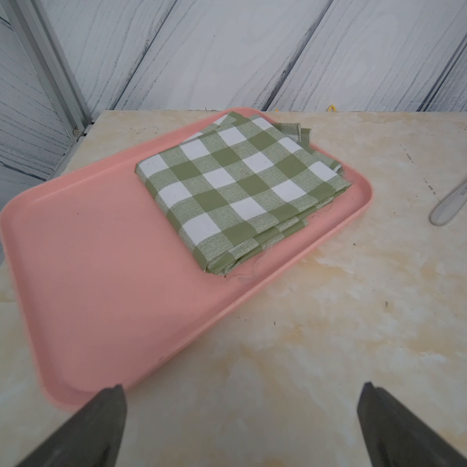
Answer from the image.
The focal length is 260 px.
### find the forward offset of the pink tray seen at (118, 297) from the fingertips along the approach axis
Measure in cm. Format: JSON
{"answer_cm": 10.0}

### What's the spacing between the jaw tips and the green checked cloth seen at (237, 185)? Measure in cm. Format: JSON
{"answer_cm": 19.0}

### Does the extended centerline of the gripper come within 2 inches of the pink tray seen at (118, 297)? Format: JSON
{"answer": false}

